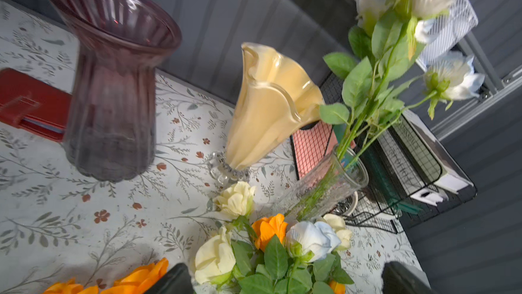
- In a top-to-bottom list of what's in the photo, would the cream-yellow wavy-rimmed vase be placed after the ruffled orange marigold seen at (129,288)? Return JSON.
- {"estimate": "no"}
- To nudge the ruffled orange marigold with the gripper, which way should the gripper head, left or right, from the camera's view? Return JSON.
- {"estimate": "left"}
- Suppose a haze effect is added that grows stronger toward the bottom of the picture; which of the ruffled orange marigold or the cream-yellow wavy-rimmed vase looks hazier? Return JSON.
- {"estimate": "the ruffled orange marigold"}
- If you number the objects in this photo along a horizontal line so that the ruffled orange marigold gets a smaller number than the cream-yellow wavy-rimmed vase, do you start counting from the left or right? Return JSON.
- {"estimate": "left"}
